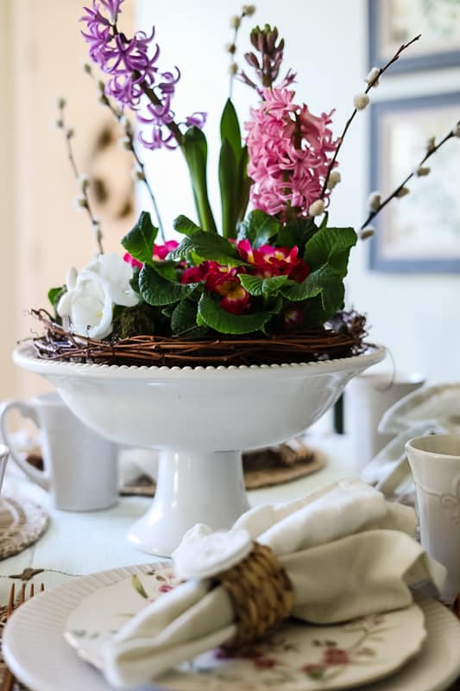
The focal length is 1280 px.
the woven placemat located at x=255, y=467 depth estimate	1.344 m
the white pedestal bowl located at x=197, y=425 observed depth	1.006 m
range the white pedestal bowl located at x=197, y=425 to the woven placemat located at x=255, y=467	0.349 m
